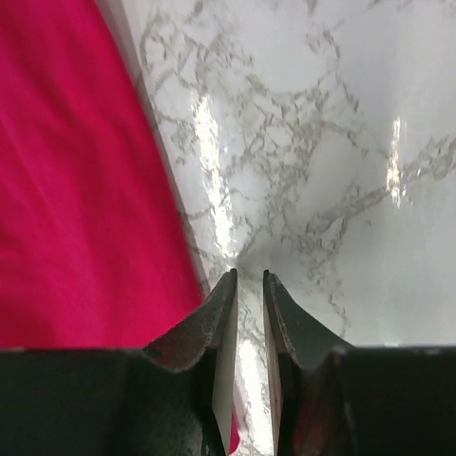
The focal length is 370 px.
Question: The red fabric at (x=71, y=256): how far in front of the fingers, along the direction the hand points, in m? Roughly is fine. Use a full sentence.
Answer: The fingertips would come level with the red fabric at (x=71, y=256) after a forward move of 0.02 meters.

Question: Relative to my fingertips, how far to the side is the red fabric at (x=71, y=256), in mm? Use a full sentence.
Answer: I need to move sideways to line up with the red fabric at (x=71, y=256), and the move is 80 millimeters left.

